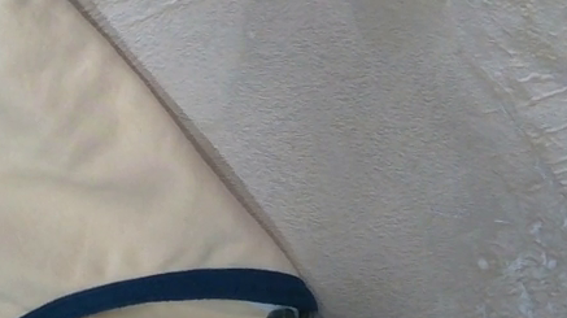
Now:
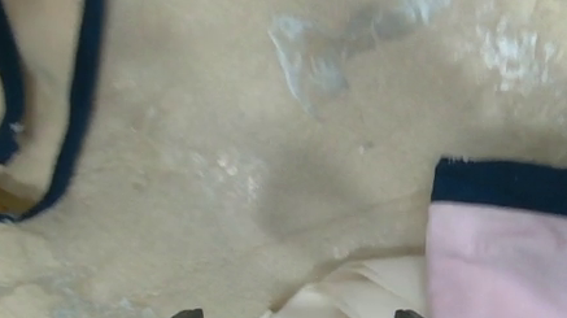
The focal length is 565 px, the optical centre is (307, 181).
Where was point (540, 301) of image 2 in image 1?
out of view
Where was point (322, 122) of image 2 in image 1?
out of view
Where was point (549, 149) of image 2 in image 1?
out of view
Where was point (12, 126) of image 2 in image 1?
out of view
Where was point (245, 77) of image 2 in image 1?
out of view
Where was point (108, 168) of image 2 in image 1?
out of view
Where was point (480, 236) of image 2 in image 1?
out of view
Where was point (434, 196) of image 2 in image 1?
out of view
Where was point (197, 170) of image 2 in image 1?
out of view
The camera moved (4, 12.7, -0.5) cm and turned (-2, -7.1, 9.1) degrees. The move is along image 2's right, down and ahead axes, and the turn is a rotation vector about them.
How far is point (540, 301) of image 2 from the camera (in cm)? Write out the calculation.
Match in image 1: out of view, so can't triangulate
Estimated depth ~ 16.5 cm
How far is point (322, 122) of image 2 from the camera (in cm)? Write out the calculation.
Match in image 1: out of view, so can't triangulate
Estimated depth ~ 18.1 cm
